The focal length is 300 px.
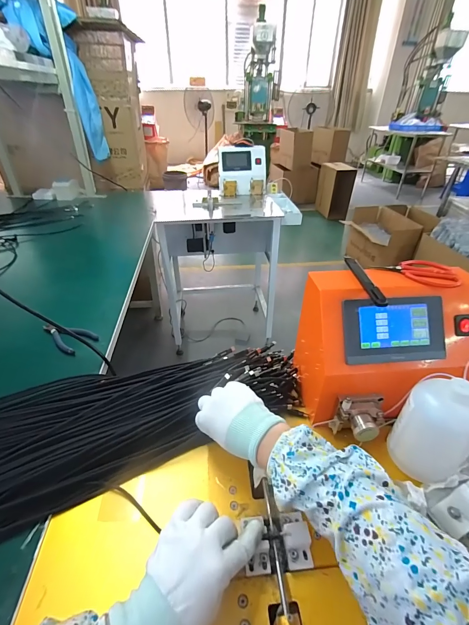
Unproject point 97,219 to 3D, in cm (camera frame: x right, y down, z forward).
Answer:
(-65.6, -44.5, 143.9)

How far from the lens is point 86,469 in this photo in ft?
1.233

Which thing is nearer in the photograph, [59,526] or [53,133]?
[59,526]

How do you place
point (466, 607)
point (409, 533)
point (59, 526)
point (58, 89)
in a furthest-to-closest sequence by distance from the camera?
1. point (58, 89)
2. point (59, 526)
3. point (409, 533)
4. point (466, 607)

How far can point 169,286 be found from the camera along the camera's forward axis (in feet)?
4.539

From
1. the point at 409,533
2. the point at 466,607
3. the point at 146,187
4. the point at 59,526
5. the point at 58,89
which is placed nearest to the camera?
the point at 466,607

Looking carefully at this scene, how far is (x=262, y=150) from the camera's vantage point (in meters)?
1.411

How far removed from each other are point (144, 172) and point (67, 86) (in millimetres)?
503

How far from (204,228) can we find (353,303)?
108.1 cm

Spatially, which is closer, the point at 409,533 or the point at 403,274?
the point at 409,533

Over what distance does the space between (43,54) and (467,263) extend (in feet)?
7.262

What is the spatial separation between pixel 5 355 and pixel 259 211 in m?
1.167

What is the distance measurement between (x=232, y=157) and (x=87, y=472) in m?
1.362

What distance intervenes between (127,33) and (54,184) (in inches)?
28.86

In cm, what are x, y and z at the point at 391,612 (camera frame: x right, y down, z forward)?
(11.3, 21.5, 21.6)

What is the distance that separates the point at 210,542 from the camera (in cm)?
27.3

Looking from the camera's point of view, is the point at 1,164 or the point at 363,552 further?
the point at 1,164

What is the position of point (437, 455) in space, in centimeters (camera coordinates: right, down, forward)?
(24.3, 17.1, 36.0)

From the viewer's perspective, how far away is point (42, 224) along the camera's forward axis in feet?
3.892

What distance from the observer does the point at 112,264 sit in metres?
1.613

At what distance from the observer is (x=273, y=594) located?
0.300m

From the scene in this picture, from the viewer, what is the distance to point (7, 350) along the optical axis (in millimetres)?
709

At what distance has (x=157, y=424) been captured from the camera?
41.7cm
